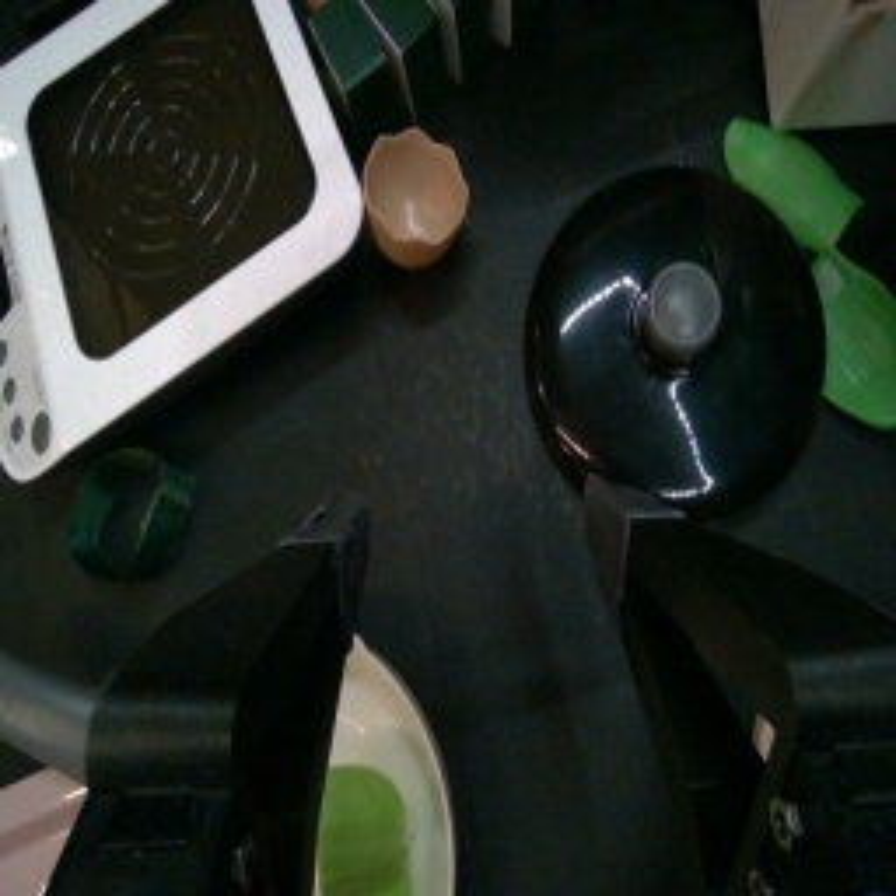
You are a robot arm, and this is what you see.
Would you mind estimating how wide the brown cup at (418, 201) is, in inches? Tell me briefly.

The brown cup at (418, 201) measures 1.7 inches across.

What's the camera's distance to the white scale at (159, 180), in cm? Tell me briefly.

Looking through the camera, the white scale at (159, 180) is about 24.6 centimetres away.

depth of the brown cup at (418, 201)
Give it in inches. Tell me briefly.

Relative to the camera, the brown cup at (418, 201) sits at a depth of 9.6 inches.

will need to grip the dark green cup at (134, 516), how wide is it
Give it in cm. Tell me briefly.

In reality, the dark green cup at (134, 516) is 4.7 centimetres wide.

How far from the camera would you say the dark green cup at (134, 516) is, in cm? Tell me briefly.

The dark green cup at (134, 516) sits 24.7 centimetres from the camera.

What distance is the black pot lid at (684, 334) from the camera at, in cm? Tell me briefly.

In camera coordinates, the black pot lid at (684, 334) has a depth of 20.5 centimetres.

